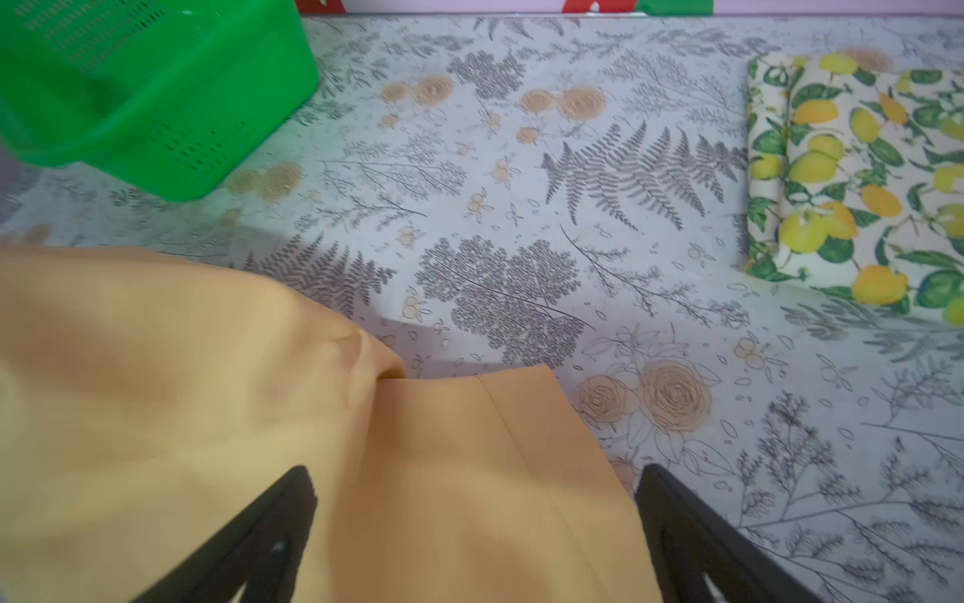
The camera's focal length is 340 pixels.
- forward gap from the gripper tips along the approach axis to the cloth at x=855, y=214: 134 mm
- end effector lateral offset to the cloth at x=855, y=214: 219 mm to the right
